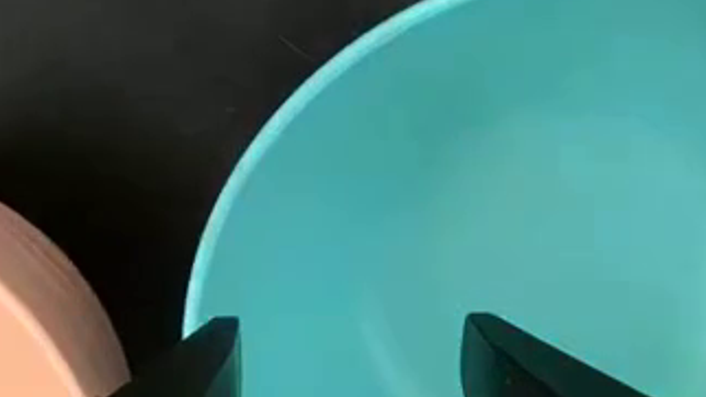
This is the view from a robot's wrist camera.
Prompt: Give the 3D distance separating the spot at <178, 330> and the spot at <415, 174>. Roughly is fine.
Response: 89 millimetres

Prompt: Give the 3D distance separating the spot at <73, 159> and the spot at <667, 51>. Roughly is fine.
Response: 152 millimetres

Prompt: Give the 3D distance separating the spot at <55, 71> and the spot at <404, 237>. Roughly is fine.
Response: 106 millimetres

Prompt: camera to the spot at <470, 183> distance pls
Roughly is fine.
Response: 178 millimetres

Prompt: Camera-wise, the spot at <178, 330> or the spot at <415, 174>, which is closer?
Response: the spot at <415, 174>

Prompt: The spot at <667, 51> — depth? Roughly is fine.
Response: 142 millimetres

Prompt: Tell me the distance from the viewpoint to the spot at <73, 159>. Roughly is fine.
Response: 198 millimetres

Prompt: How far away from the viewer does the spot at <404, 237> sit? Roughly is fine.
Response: 181 millimetres

